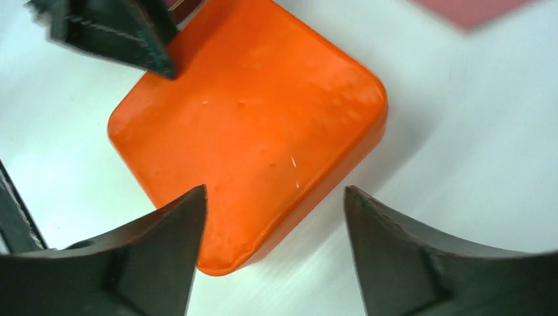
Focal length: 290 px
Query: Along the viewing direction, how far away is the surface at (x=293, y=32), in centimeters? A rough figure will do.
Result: 21 cm
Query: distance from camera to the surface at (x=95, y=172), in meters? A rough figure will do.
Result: 0.34 m
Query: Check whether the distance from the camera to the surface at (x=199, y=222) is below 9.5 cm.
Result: No
